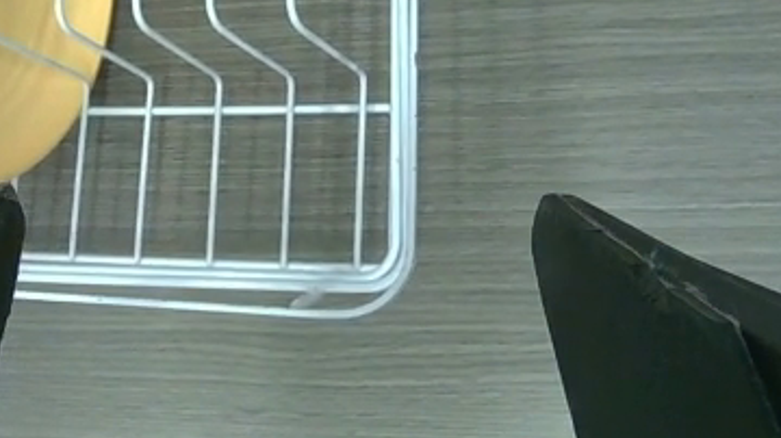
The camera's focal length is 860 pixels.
### What distance along the pointing axis separates the jaws from the dish rack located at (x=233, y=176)? Roughly is fine.
13 centimetres

### left or right of the gripper, the dish rack?
left

